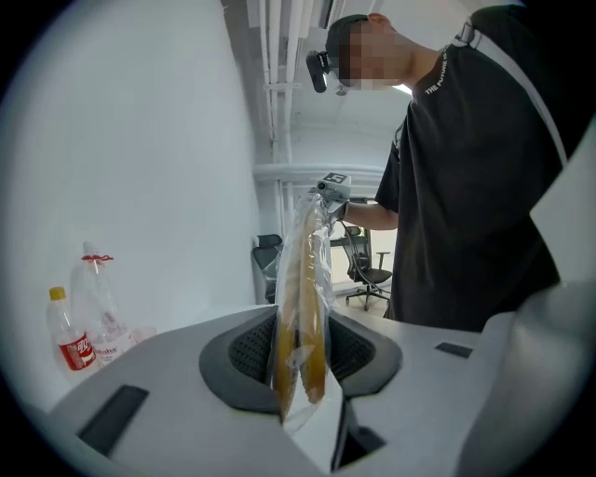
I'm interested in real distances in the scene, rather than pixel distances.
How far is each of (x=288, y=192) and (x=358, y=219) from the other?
75.18 inches

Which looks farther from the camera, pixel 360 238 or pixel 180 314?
pixel 360 238

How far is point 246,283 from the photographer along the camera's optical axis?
4.032ft

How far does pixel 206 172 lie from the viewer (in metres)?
0.601

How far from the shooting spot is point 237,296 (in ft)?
3.117

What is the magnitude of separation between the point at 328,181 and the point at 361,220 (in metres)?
0.150

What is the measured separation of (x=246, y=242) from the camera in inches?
53.11

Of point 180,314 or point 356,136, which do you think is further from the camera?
point 356,136

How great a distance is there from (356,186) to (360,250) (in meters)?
1.142

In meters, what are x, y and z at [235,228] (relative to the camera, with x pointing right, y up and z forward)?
(-0.498, 0.078, 1.048)

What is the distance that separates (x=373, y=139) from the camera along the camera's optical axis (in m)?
2.249

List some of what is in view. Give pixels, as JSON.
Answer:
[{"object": "clear plastic bag", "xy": [324, 279]}]

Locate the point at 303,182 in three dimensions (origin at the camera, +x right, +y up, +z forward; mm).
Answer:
(74, 942, 2244)

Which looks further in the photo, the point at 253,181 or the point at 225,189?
the point at 253,181

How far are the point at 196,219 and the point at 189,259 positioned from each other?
0.586 ft

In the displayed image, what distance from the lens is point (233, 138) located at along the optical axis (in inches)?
37.75

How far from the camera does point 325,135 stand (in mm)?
2226

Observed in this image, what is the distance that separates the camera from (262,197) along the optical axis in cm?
218.3
